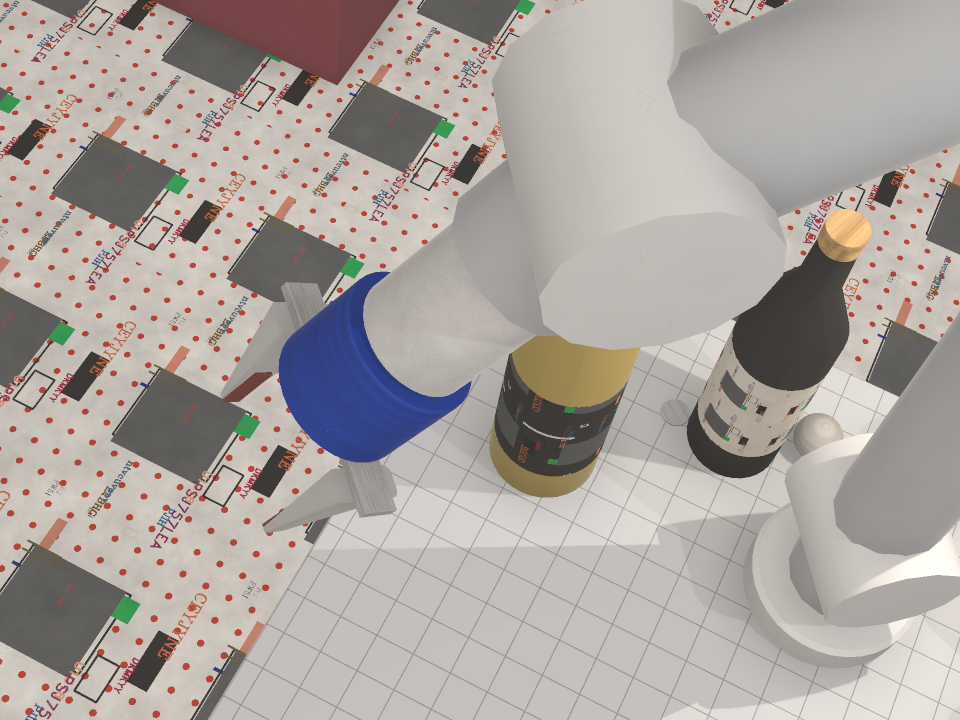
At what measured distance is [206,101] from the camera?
238.8cm

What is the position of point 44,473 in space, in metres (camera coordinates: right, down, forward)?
(-0.611, 0.159, 2.040)

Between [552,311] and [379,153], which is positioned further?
[379,153]

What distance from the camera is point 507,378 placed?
3.469ft

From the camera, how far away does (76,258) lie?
2217 mm

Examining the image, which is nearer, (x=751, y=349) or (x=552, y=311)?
(x=552, y=311)

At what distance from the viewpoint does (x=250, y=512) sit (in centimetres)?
204.1

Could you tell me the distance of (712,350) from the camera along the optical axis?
1.23 m

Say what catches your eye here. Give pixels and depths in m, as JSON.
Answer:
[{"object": "bottle", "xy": [778, 356], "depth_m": 1.013}]

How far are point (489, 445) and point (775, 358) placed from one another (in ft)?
0.85

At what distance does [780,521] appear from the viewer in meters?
1.12

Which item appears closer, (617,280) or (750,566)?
(617,280)

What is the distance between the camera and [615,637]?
109.9 cm

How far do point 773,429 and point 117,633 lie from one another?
1.14 m

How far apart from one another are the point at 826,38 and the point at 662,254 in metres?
0.10

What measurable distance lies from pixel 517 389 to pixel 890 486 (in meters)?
0.27

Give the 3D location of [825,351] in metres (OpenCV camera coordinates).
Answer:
(0.240, -0.006, 1.011)

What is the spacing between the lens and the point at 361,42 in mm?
2443
